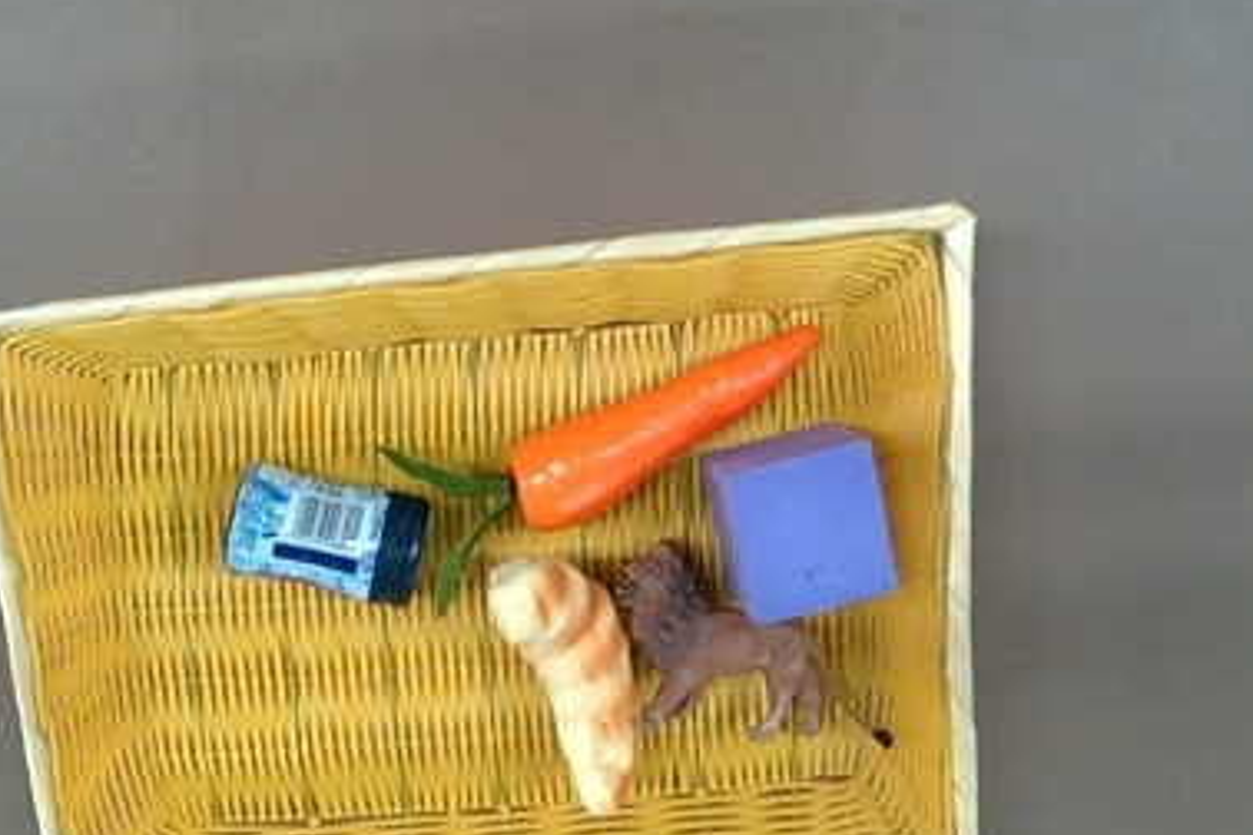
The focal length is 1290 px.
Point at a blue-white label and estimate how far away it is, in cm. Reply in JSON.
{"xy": [296, 528], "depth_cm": 51.6}
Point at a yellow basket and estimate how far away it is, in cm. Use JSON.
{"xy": [290, 777], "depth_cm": 58.0}
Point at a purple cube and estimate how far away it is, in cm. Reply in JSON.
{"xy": [800, 495], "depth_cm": 49.3}
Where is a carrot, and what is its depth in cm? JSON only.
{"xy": [578, 465], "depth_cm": 51.9}
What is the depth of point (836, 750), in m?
0.57
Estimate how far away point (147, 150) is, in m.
0.54
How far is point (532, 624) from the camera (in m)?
0.49
